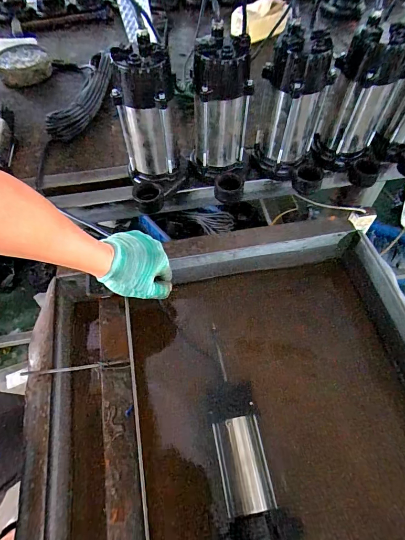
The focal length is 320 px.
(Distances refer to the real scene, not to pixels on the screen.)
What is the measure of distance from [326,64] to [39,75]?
0.723 metres

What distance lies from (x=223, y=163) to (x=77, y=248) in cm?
35.8

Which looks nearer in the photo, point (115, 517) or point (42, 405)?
point (115, 517)

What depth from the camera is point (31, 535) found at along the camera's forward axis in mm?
367

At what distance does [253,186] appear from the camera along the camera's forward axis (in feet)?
2.250

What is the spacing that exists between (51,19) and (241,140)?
0.916 meters

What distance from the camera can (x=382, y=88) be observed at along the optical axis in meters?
0.555

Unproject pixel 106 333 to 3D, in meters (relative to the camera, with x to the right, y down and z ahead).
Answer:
(-0.147, 0.097, 0.492)

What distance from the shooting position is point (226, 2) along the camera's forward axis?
4.322ft

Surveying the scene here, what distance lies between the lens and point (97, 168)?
0.707 metres

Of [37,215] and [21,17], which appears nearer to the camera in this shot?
[37,215]

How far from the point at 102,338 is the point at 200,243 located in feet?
0.776

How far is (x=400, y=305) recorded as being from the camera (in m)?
0.538

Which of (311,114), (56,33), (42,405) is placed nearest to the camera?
(42,405)

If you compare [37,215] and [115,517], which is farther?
[115,517]

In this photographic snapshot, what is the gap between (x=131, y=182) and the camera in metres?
0.648

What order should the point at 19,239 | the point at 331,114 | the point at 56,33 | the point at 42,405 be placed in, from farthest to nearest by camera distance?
1. the point at 56,33
2. the point at 331,114
3. the point at 42,405
4. the point at 19,239

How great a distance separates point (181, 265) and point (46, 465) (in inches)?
13.93

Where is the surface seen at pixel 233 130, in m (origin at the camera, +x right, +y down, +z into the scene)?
(0.055, -0.250, 0.579)

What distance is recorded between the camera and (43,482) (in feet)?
1.275

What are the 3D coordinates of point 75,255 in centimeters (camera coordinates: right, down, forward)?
(-15.5, -1.8, 39.6)

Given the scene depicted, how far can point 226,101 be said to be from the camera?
1.710ft

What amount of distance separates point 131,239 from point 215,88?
0.937 feet
